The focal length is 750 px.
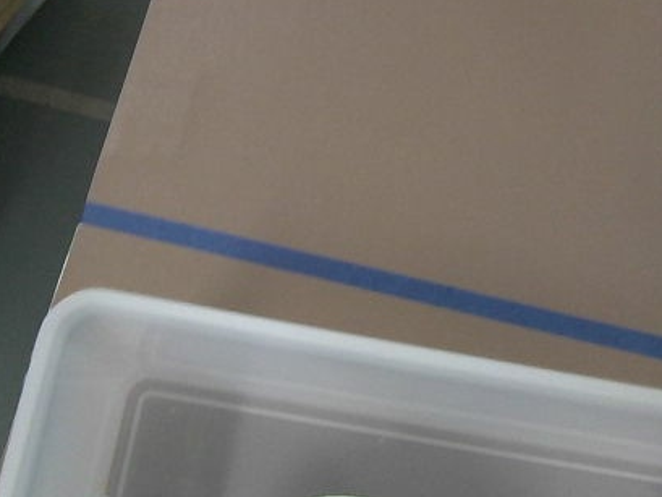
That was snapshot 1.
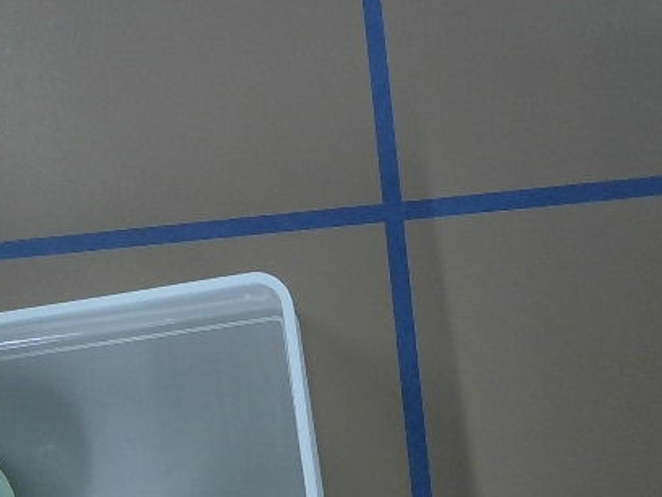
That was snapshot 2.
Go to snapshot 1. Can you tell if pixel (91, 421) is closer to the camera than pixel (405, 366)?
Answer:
no
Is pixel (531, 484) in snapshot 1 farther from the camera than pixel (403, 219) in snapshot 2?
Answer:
no
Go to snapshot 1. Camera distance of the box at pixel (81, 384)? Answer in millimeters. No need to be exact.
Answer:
240 mm
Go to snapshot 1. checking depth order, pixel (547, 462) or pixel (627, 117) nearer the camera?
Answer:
pixel (547, 462)
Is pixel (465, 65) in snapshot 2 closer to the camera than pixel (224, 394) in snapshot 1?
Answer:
no
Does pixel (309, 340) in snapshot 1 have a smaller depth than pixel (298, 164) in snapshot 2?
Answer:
yes
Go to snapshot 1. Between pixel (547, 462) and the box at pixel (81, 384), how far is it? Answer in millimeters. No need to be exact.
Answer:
186 mm
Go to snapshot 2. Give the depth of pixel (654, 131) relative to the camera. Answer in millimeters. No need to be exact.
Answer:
396 mm
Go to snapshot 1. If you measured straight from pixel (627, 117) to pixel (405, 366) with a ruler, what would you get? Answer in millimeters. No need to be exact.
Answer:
206 mm
